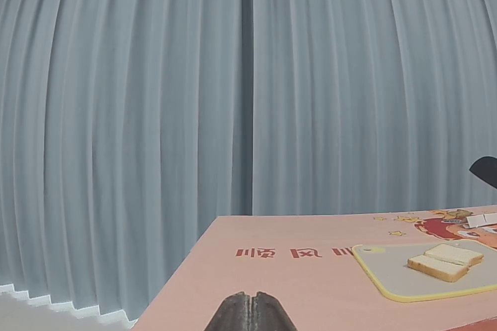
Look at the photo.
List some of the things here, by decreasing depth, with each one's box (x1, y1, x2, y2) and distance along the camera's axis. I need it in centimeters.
bread slice: [423, 244, 484, 266], 31.4 cm
bread slice: [407, 254, 469, 282], 26.4 cm

